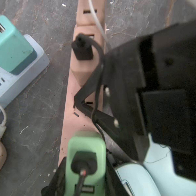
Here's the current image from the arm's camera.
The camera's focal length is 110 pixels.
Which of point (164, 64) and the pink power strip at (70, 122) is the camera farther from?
the pink power strip at (70, 122)
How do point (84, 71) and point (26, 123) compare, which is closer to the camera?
point (84, 71)
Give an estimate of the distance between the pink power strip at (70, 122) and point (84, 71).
5.5 cm
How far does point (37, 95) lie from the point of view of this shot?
16.0 cm
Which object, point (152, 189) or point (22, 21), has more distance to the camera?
point (22, 21)
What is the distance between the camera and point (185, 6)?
19.5 cm
